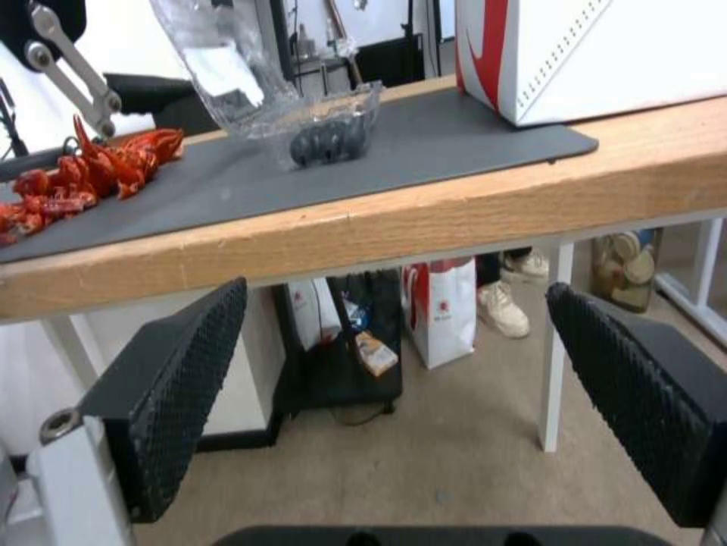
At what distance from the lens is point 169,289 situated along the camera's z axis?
0.705 feet

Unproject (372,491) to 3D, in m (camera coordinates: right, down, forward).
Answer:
(0.015, 0.447, 0.995)

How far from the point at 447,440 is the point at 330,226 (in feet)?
3.31

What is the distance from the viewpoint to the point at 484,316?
1499 mm

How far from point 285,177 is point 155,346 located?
0.19m

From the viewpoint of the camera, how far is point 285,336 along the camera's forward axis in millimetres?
1289

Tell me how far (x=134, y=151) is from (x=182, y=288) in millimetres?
221

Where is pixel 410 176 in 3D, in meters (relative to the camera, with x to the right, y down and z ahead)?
(0.026, -0.044, 0.222)

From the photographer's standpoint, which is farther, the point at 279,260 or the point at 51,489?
the point at 279,260

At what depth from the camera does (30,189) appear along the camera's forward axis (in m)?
0.32

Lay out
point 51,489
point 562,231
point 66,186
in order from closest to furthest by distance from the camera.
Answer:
point 51,489 < point 562,231 < point 66,186

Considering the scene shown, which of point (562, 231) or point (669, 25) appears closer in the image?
point (562, 231)

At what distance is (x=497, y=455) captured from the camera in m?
1.03

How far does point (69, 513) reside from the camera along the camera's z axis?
62mm

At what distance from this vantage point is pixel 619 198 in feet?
0.59

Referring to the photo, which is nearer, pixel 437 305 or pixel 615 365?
pixel 615 365

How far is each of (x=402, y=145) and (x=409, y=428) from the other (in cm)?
95.5

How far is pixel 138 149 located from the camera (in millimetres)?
391

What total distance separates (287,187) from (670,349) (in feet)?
0.71

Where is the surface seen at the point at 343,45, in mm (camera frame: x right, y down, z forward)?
(-156, -1137, 2435)

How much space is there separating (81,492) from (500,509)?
101.9cm

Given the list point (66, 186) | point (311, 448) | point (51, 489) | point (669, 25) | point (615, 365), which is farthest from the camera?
point (311, 448)

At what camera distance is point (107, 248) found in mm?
227
